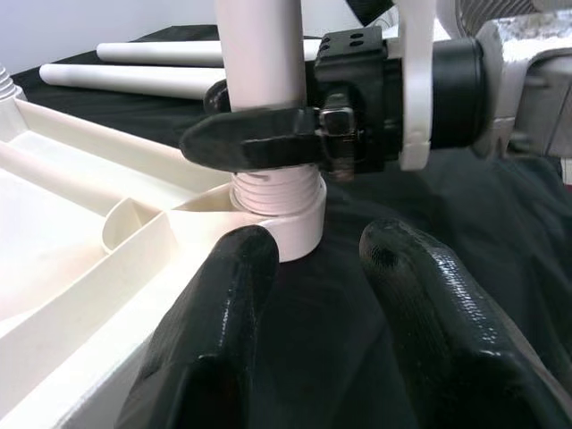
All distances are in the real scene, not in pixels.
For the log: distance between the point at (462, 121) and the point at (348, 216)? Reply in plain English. A string stretched from the point at (462, 121) to the point at (348, 216) would measure 0.119 meters.
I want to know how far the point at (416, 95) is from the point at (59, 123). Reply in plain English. distance from the point at (416, 95) to the point at (59, 123) is roughly 0.311 meters
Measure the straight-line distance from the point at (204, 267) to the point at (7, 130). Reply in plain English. Measured in 3D, the distance from the point at (204, 267) to the point at (7, 130) is 0.378 meters.
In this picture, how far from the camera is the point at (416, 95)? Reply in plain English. Seen from the camera, the point at (416, 95) lies at a depth of 0.133 meters.
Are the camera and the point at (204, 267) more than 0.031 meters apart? Yes.
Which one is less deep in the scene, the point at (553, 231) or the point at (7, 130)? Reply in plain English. Comparing how far the point at (553, 231) and the point at (7, 130) are from the camera, the nearer is the point at (553, 231).
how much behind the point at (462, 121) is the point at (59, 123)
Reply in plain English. The depth gap between the point at (462, 121) and the farther point at (59, 123) is 0.173 meters.
